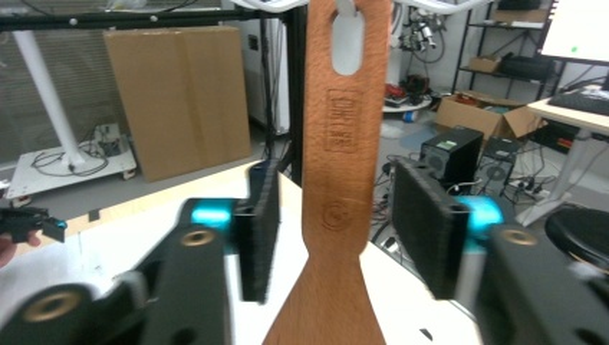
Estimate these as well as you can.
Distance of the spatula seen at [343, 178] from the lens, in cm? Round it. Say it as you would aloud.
ten centimetres
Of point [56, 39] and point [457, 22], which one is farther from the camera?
point [457, 22]
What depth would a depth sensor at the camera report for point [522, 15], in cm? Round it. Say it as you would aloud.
two hundred forty-two centimetres
